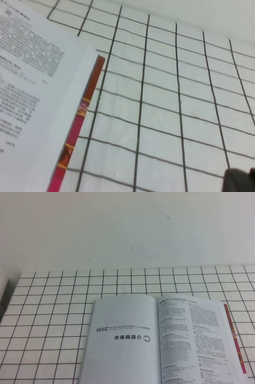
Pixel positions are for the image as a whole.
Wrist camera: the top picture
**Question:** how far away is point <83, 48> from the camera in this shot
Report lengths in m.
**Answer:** 0.42 metres

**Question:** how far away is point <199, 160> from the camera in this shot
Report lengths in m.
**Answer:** 0.34 metres

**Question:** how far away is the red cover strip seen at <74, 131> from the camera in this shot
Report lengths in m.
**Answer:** 0.31 metres

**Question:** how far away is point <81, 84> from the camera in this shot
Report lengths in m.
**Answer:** 0.37 metres

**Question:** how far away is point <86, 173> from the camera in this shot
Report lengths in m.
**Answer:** 0.28 metres

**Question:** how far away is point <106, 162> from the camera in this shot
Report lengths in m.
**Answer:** 0.30 metres

